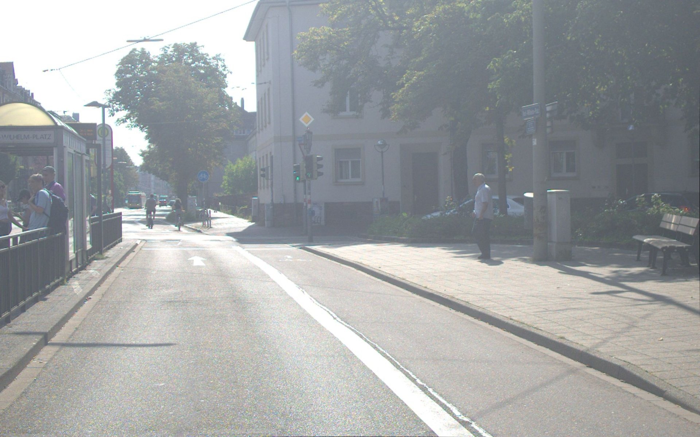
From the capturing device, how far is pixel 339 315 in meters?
15.9

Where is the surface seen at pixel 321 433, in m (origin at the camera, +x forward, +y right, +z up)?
(8.25, -0.17, -1.44)

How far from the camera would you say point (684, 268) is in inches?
788

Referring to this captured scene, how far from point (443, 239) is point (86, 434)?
83.2ft

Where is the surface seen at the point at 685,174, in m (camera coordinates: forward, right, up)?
(49.81, 13.46, 1.57)

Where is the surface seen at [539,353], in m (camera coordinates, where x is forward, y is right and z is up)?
(12.20, 1.88, -1.36)

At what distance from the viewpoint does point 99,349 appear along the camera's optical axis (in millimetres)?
12343

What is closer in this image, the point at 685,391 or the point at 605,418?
the point at 605,418

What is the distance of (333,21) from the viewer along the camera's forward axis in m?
56.5

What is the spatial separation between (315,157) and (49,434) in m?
44.1

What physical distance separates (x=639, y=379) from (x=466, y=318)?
521 cm

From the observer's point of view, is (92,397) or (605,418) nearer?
(605,418)

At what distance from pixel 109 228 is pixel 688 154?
27742 mm

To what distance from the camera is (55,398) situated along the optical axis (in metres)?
9.41

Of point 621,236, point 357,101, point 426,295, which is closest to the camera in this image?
point 426,295

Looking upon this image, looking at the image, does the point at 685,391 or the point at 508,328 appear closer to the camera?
the point at 685,391

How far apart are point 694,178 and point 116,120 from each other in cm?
2500

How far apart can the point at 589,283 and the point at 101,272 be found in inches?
367

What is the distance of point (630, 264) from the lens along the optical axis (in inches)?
860

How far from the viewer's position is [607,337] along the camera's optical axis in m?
12.5

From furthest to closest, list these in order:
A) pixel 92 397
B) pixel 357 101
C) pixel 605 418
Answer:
pixel 357 101 > pixel 92 397 > pixel 605 418

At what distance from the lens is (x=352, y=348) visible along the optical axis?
12.5 metres

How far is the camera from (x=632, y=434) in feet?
26.5
